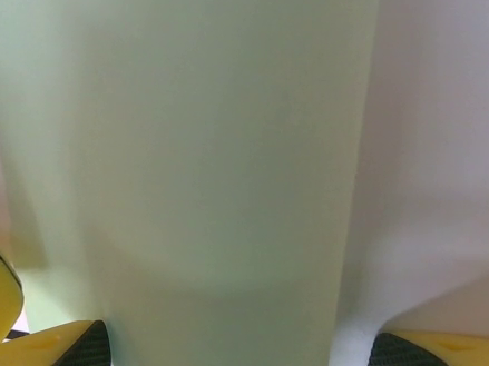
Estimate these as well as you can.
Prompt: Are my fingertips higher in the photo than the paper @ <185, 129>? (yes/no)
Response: no

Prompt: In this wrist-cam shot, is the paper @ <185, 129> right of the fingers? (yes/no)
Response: no

